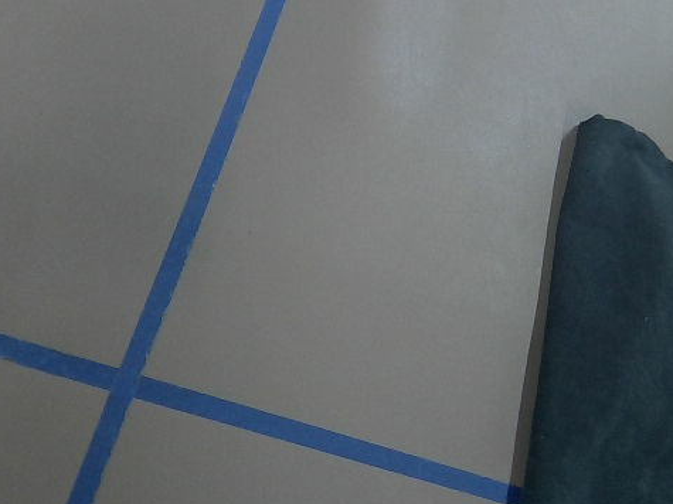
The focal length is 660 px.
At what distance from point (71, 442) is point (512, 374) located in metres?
0.213

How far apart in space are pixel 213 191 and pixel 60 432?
12.5 centimetres

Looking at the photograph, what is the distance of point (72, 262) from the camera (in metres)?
0.299

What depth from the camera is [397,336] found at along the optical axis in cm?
33.2

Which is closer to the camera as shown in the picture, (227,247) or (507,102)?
(227,247)

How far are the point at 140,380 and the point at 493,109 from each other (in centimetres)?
24.5

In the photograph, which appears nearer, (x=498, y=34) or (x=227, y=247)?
(x=227, y=247)

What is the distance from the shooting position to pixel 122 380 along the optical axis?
0.292 meters

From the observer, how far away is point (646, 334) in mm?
367

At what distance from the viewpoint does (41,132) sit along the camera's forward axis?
309 mm

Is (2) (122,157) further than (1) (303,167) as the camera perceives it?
No

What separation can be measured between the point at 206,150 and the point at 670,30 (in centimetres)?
33.7

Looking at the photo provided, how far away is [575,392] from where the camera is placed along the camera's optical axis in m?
0.346

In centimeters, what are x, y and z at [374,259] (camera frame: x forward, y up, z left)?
(33.9, -0.4, -2.0)

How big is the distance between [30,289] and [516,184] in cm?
25.7

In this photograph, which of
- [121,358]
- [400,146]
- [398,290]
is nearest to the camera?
[121,358]

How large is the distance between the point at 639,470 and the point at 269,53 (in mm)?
298

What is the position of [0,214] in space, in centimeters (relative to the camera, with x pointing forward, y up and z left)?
(29.5, 1.6, 14.6)

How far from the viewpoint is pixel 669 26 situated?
44.7 centimetres

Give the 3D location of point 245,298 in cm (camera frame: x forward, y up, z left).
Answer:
(31.6, -2.2, 4.3)

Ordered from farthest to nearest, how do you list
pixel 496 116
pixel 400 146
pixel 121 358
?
pixel 496 116
pixel 400 146
pixel 121 358

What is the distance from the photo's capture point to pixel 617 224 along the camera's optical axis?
38.0cm

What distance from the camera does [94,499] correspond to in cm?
27.8
